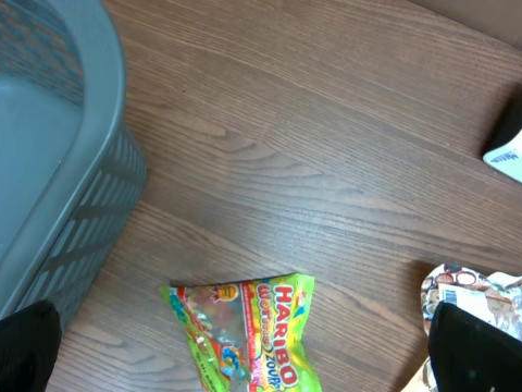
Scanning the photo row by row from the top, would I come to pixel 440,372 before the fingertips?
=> No.
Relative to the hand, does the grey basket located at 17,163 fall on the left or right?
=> Hmm, left.
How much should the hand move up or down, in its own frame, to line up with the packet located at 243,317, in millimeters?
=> The gripper's vertical error to the packet located at 243,317, expressed in its own frame, is 217 mm down.
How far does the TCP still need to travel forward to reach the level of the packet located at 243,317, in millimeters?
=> About 220 mm, forward only.
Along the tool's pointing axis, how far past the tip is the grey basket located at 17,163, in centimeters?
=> It's 33.5 cm.
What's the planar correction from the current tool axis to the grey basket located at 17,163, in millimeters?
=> Move the gripper 278 mm to the left and 80 mm down.
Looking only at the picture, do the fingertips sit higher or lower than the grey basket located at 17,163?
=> In the picture, the fingertips appear lower than the grey basket located at 17,163.
